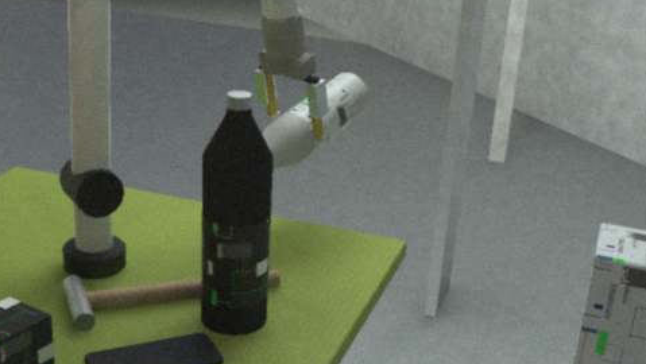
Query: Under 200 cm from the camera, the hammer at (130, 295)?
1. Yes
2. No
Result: 1
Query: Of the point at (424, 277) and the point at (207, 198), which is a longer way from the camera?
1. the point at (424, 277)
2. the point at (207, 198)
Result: 1
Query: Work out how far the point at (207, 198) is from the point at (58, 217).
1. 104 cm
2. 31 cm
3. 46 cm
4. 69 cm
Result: 3
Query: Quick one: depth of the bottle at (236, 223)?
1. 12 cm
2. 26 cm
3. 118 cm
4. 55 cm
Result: 3
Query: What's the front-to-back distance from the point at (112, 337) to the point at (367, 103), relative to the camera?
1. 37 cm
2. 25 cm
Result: 1
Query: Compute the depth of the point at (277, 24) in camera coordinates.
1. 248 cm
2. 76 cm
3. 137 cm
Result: 3
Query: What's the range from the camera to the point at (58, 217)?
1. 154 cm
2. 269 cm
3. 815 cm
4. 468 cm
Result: 1
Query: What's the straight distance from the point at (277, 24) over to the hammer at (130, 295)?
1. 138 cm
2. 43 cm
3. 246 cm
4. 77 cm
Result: 2
